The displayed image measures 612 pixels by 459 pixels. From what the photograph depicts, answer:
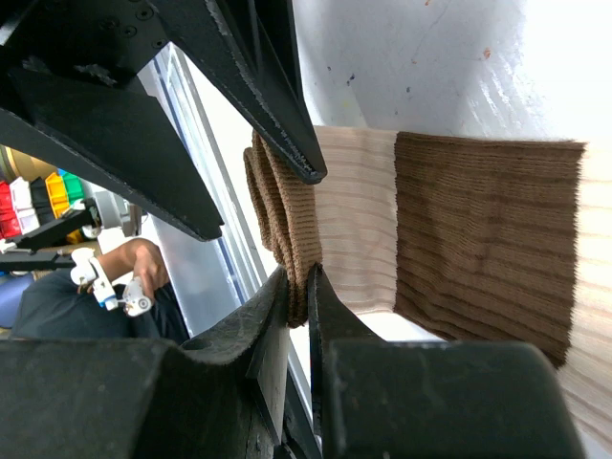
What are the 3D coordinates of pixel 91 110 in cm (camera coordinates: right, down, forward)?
(-7.8, -4.1, 13.0)

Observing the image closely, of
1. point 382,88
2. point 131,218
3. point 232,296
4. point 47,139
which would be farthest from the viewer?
point 131,218

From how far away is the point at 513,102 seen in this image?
104 millimetres

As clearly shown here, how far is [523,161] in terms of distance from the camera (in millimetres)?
105

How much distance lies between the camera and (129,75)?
0.156 m

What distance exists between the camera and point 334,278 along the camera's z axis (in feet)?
0.488

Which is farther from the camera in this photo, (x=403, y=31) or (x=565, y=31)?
(x=403, y=31)

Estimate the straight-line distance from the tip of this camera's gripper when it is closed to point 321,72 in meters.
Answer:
0.095

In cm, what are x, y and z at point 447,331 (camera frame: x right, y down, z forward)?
(5.0, 3.9, 13.9)

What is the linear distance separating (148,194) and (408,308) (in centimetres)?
11.0

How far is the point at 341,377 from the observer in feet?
0.105

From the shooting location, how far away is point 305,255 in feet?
0.439

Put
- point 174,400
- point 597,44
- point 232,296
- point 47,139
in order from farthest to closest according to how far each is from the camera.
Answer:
point 232,296
point 47,139
point 597,44
point 174,400

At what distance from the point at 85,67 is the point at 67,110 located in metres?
0.028

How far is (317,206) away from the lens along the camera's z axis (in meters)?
0.139

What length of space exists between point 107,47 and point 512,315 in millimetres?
168

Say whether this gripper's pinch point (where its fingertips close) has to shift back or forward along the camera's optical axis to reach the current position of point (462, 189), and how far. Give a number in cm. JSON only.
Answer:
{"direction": "back", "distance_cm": 2.6}

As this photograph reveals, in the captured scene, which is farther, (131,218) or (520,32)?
(131,218)

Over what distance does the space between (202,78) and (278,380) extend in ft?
0.997

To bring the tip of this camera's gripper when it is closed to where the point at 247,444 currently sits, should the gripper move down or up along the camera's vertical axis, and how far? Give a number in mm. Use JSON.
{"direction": "down", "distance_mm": 18}

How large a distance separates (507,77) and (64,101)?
5.41 inches

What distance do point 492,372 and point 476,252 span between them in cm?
9.9

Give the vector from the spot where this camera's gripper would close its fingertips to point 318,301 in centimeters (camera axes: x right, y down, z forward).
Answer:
(0.7, 0.2, -4.6)

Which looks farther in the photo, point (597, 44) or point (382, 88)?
point (382, 88)

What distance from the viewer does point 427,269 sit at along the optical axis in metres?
0.141

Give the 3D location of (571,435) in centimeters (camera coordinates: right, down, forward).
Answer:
(2.1, 1.7, 3.1)

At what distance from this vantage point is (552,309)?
0.108 m
